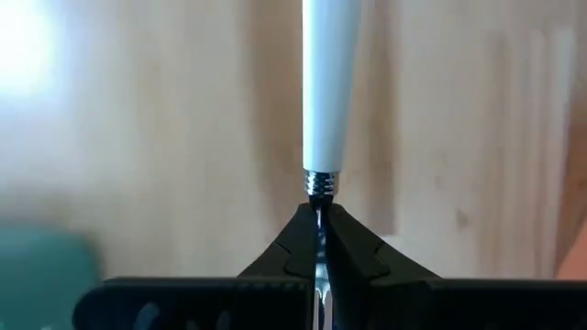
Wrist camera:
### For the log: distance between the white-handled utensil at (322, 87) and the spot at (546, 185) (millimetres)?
149 mm

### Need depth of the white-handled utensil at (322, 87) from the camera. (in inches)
3.3 in

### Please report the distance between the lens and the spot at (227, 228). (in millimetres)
194 mm

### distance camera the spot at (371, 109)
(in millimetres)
165 mm

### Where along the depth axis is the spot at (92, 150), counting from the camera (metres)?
0.201 m

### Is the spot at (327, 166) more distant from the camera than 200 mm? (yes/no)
No

